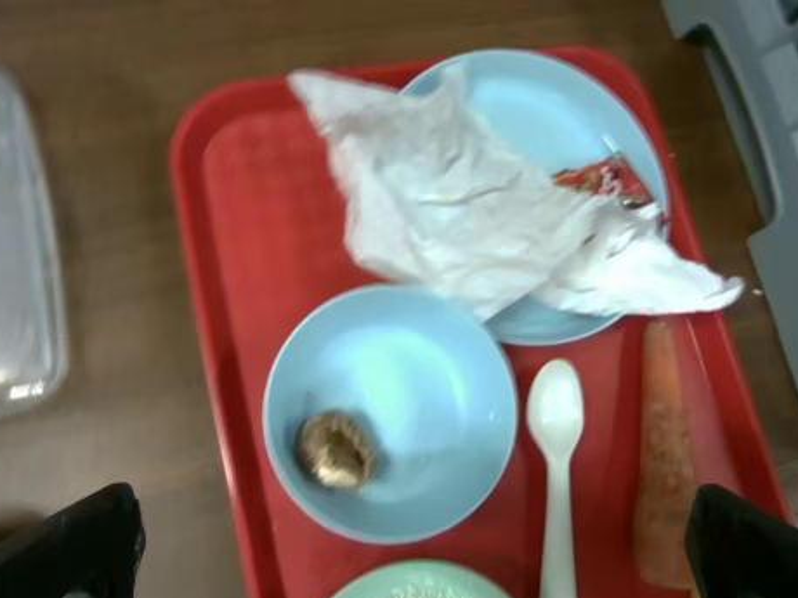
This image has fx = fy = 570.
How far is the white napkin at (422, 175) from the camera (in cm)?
30.6
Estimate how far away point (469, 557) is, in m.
0.30
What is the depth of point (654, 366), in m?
0.32
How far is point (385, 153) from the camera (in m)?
0.30
